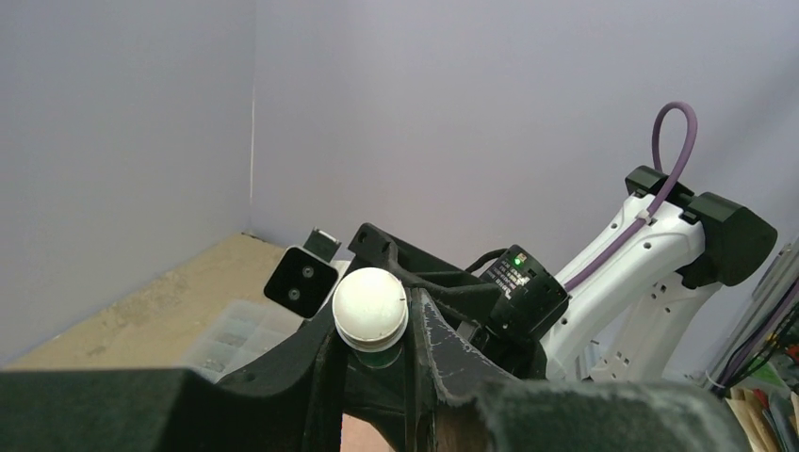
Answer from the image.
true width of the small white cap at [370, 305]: 1.9 centimeters
